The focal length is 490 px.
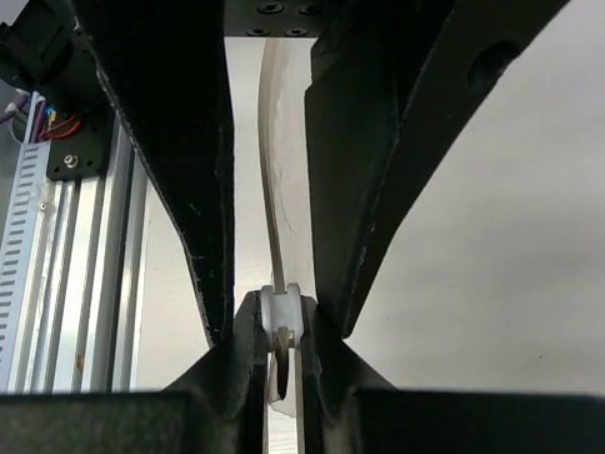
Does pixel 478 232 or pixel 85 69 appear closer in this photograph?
pixel 478 232

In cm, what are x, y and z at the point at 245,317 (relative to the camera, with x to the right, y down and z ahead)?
(-1.4, 2.2, 12.0)

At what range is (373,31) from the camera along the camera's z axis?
0.097 meters

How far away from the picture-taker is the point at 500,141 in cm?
40.1

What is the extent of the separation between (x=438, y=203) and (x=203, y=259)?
1.063 ft

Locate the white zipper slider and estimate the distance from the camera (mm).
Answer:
(281, 312), 118 mm

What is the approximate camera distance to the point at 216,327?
113 mm

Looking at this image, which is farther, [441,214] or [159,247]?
[159,247]

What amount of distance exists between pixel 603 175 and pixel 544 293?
0.336 ft

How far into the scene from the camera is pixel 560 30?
1.388 feet

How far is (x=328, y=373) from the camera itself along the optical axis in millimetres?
86

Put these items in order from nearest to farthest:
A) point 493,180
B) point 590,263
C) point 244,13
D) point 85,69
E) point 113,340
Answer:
point 244,13 < point 590,263 < point 493,180 < point 113,340 < point 85,69

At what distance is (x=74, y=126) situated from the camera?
1.679ft

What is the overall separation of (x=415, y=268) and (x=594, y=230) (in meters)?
0.130

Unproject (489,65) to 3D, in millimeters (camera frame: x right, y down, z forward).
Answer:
(30, -26, 80)

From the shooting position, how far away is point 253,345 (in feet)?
0.327

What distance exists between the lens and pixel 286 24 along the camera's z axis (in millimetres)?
121

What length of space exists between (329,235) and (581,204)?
313mm
